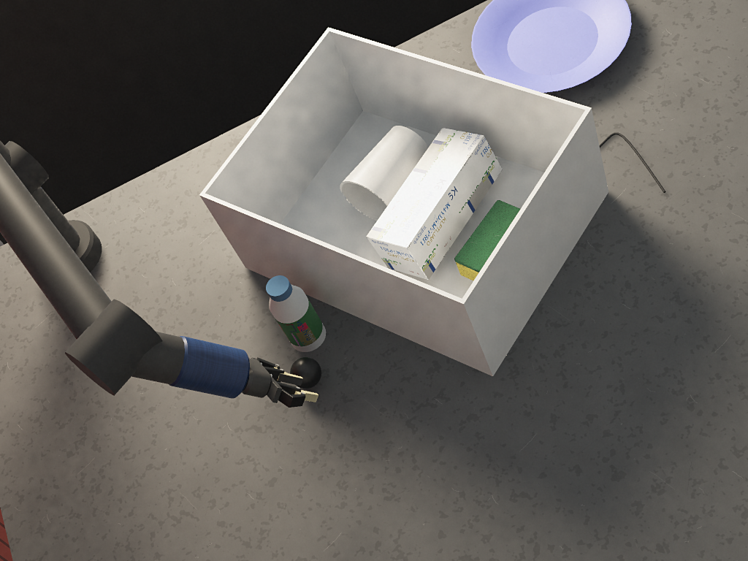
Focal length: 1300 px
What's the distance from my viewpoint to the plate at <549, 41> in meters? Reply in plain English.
Depth: 1.85 m.
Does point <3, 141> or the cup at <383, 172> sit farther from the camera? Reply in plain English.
Point <3, 141>.
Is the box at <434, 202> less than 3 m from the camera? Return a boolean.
true
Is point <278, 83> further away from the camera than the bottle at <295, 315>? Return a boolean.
true
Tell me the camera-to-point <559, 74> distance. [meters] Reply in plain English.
1.81 m or so.
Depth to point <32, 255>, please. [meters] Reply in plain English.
I'd estimate 1.44 m.
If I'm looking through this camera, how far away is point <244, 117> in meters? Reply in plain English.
Point <244, 117> sits about 2.42 m away.
